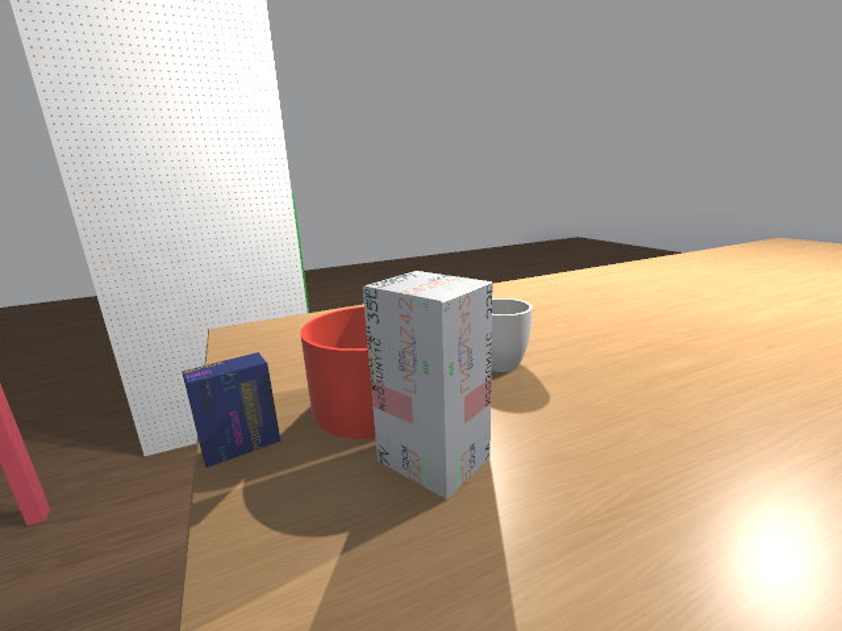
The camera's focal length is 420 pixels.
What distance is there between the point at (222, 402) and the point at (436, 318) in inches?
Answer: Roughly 7 in
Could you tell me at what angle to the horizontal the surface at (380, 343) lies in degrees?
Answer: Roughly 90 degrees
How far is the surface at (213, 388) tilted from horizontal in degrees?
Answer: Roughly 90 degrees
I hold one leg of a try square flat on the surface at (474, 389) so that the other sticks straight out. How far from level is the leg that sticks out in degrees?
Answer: Roughly 0 degrees
